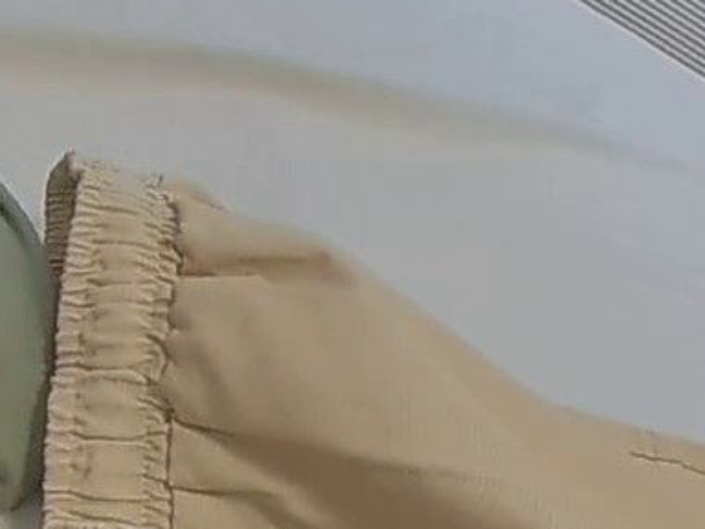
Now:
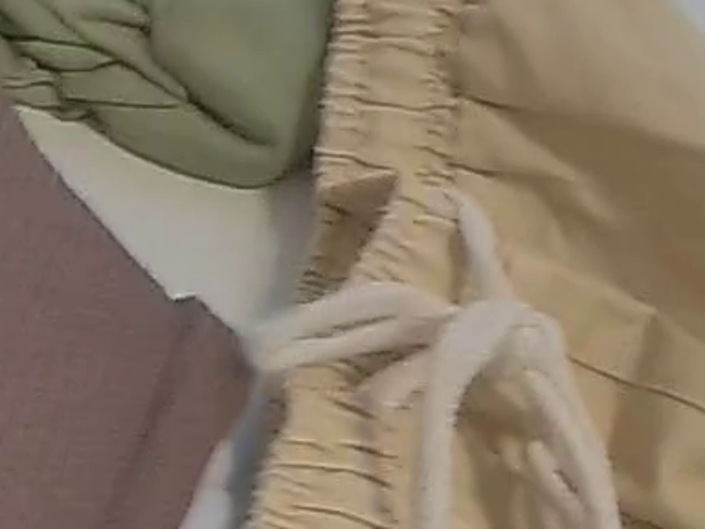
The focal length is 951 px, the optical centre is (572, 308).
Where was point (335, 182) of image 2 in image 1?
[56, 522]
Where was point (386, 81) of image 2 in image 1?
[101, 414]
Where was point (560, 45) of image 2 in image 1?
[255, 369]
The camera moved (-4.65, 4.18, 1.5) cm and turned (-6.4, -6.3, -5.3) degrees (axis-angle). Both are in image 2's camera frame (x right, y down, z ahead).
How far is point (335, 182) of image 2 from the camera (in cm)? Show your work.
Same point in image 1: (56, 522)
Lens distortion: too large to triangulate
Depth ≈ 19.0 cm
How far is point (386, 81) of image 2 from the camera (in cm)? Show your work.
Same point in image 1: (101, 414)
Lens distortion: too large to triangulate
Depth ≈ 20.3 cm
